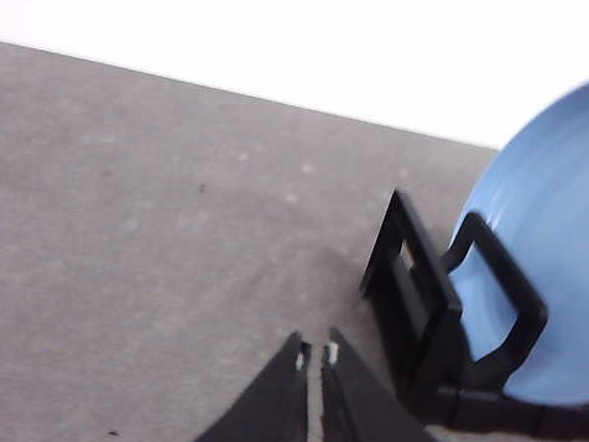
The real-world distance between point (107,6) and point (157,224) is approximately 15.5 inches.
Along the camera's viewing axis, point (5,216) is 16.0 inches out.
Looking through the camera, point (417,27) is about 27.5 inches away.
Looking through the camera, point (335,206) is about 20.9 inches away.
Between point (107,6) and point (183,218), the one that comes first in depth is point (183,218).
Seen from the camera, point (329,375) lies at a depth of 4.0 inches.
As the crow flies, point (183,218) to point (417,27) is 16.6 inches.
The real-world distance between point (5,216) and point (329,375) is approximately 14.6 inches.
